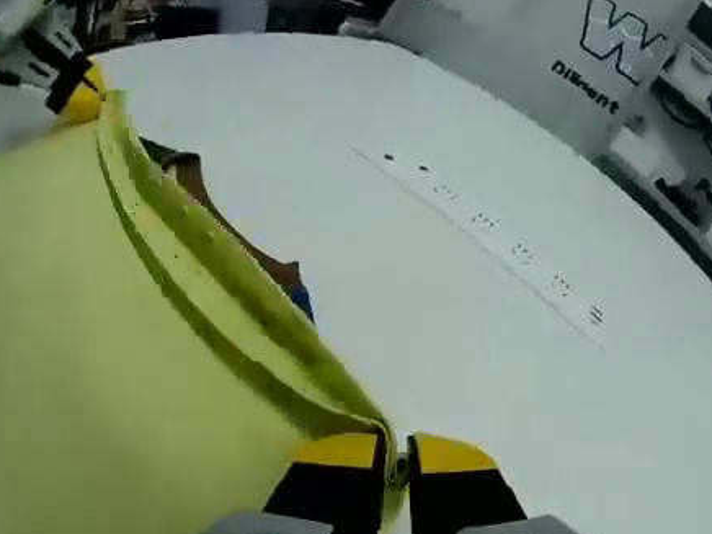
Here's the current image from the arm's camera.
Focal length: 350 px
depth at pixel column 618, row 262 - 31.4 centimeters
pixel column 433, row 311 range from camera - 18.5 centimeters
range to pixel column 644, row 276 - 31.8 centimeters
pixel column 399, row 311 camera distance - 17.9 centimeters
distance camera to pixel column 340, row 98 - 37.3 centimeters
